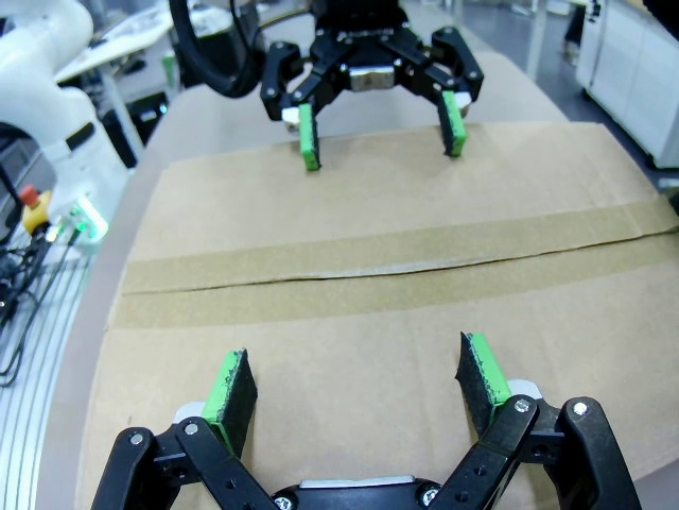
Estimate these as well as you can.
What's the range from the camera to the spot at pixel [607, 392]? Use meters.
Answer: about 0.135 meters
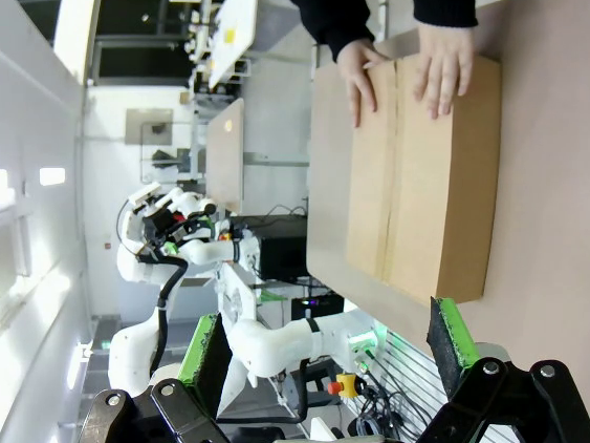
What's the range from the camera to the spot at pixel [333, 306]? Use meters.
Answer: about 2.228 meters
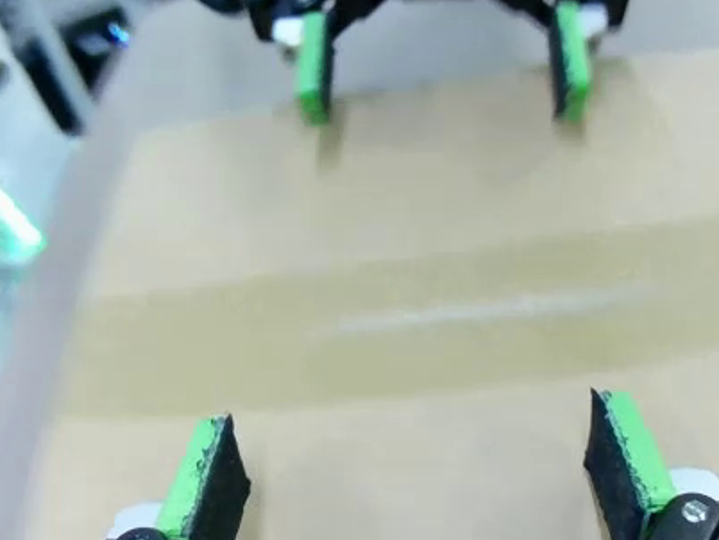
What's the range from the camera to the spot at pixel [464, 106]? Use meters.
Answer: about 0.249 meters
